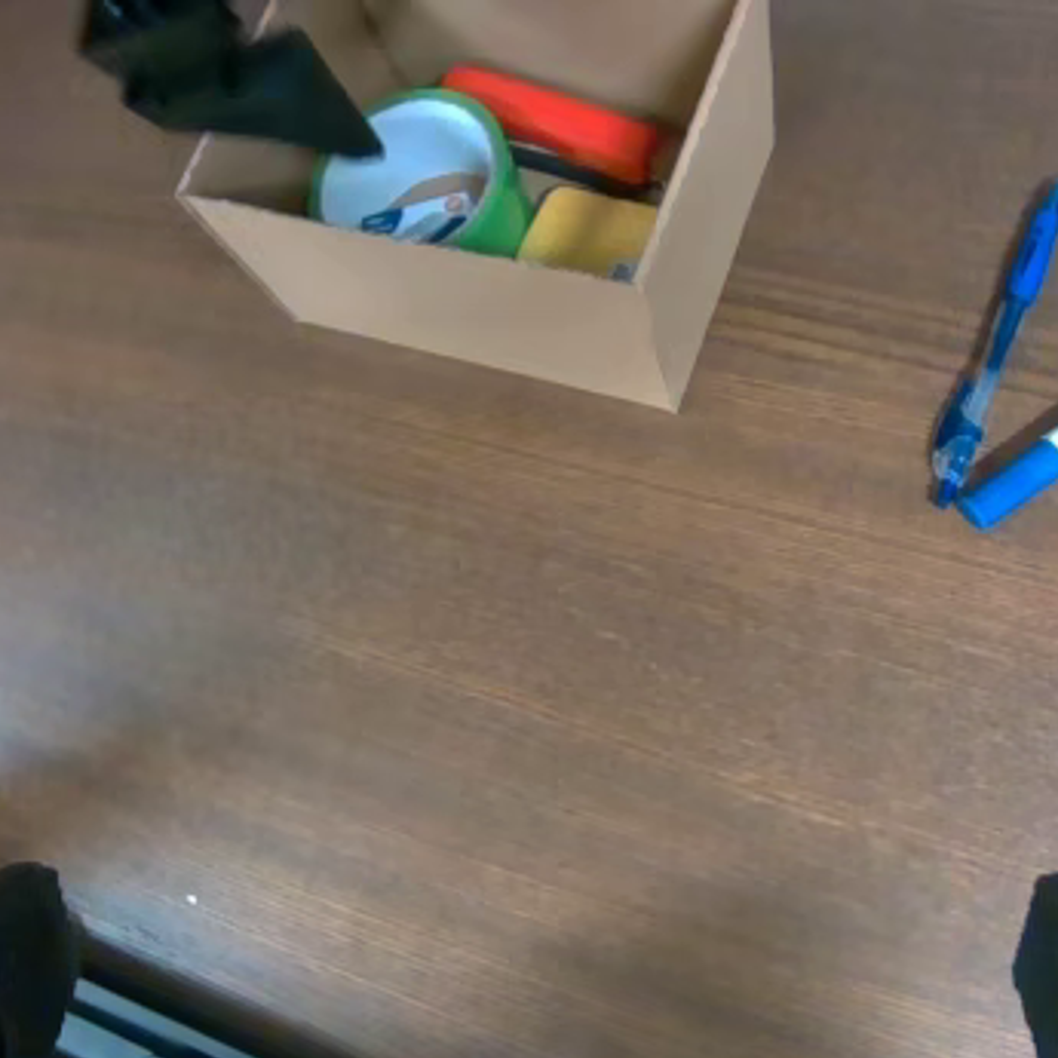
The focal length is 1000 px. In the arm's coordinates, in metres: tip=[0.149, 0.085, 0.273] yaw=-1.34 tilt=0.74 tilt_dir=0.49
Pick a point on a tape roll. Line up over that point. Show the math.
Tape roll: pixel (440, 133)
Spot straight below the gripper: (732, 860)
Gap right in the picture ≈ -0.110 m
Gap up in the picture ≈ 0.305 m
Picture right, in the arm's axes = (cos(yaw), sin(yaw)) = (cos(-1.34), sin(-1.34)) = (0.229, -0.973)
Picture up, in the arm's axes = (-sin(yaw), cos(yaw)) = (0.973, 0.229)
Move = gap right × picture right + gap up × picture up = -0.110 × (0.229, -0.973) + 0.305 × (0.973, 0.229) = (0.272, 0.177) m
New position = tip + move = (0.149, 0.085) + (0.272, 0.177) = (0.421, 0.262) m
Length of the move = √(0.272² + 0.177²) = 0.325 m
Lined up already (within 0.02 m)? 0.325 ≥ 0.02, so no
